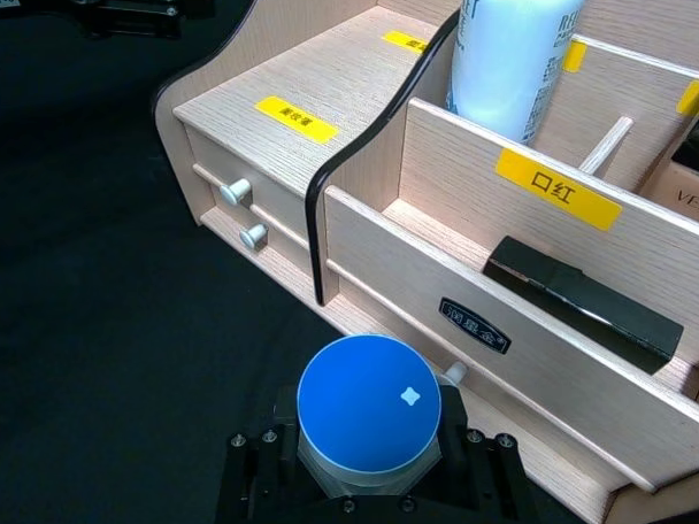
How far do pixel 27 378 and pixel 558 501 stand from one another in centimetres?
26.2

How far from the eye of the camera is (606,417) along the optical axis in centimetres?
15.3

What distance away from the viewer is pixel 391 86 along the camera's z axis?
0.250 meters

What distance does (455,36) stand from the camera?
0.204 meters

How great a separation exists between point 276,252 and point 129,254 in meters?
0.094

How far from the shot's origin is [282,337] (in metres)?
0.245

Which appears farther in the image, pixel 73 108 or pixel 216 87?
pixel 73 108

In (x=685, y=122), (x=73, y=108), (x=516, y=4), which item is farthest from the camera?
(x=73, y=108)

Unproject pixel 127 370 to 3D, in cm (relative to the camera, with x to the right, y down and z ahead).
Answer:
(-11.5, 5.6, 23.3)

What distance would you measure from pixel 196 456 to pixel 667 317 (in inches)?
8.24

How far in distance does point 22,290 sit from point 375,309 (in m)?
0.210

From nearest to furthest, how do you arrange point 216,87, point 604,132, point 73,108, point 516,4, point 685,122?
point 516,4 → point 685,122 → point 604,132 → point 216,87 → point 73,108

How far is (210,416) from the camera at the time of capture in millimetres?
219

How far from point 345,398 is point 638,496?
118 millimetres

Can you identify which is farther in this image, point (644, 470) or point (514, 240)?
point (514, 240)

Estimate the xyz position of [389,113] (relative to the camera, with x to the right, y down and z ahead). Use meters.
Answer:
(0.018, -0.066, 0.200)

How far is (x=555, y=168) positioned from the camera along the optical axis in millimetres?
173

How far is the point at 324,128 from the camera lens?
227mm

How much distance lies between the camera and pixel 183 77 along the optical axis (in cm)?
23.3

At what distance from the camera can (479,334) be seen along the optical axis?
6.80 inches

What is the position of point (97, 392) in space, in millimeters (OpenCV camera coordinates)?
(-127, 66, 226)

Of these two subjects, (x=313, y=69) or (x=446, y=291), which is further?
(x=313, y=69)

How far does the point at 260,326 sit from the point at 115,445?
0.287ft
